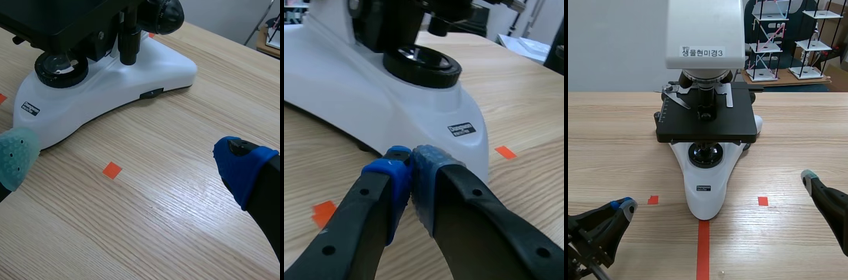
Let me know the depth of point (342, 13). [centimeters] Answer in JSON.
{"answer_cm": 26.3}
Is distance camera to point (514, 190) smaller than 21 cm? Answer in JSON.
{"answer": false}
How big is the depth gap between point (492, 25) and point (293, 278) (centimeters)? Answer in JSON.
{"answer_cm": 243.0}
